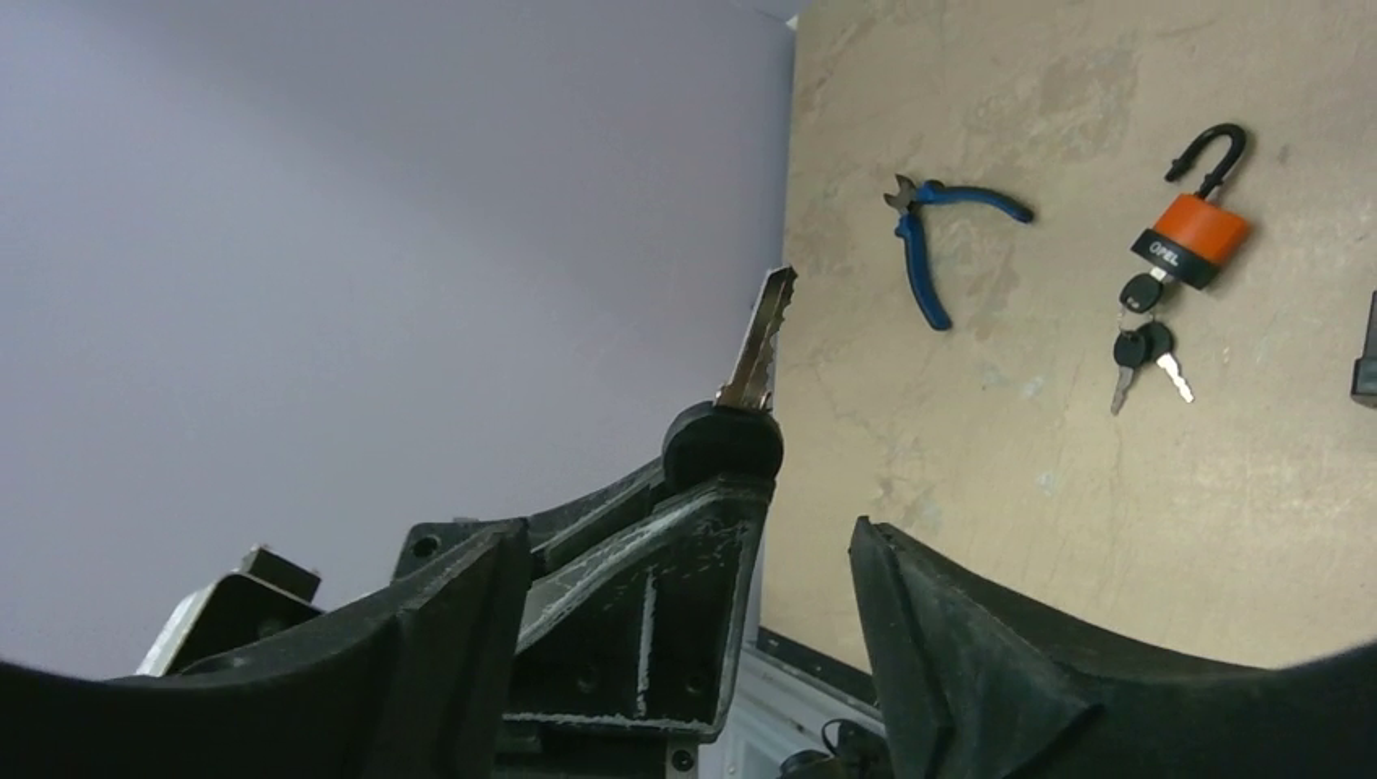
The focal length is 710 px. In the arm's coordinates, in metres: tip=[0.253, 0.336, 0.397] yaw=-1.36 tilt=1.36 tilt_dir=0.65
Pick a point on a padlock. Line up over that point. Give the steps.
Padlock: pixel (1197, 234)
Where the gripper would land: (739, 526)
Gap right in the image ≈ -0.055 m (as if seen from straight overhead; perspective puts the point's pixel right of the landing spot)
Gap up in the image ≈ 0.184 m
Image right, in the arm's axes = (cos(yaw), sin(yaw)) = (cos(-1.36), sin(-1.36)) = (0.209, -0.978)
Image up, in the arm's axes = (-sin(yaw), cos(yaw)) = (0.978, 0.209)
Move = gap right × image right + gap up × image up = -0.055 × (0.209, -0.978) + 0.184 × (0.978, 0.209) = (0.168, 0.092) m
New position = tip + move = (0.253, 0.336) + (0.168, 0.092) = (0.421, 0.428) m
Length of the move = √(0.168² + 0.092²) = 0.192 m
Already lined up (within 0.02 m)? 0.192 ≥ 0.02, so no
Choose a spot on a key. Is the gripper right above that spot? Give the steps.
Key: pixel (1155, 331)
Where the gripper would land: (739, 526)
Gap right in the image ≈ -0.097 m (as if seen from straight overhead; perspective puts the point's pixel right of the landing spot)
Gap up in the image ≈ 0.141 m
Image right, in the arm's axes = (cos(yaw), sin(yaw)) = (cos(-1.36), sin(-1.36)) = (0.209, -0.978)
Image up, in the arm's axes = (-sin(yaw), cos(yaw)) = (0.978, 0.209)
Move = gap right × image right + gap up × image up = -0.097 × (0.209, -0.978) + 0.141 × (0.978, 0.209) = (0.118, 0.124) m
New position = tip + move = (0.253, 0.336) + (0.118, 0.124) = (0.371, 0.460) m
Length of the move = √(0.118² + 0.124²) = 0.171 m
Lined up (within 0.02 m)? 0.171 ≥ 0.02, so no
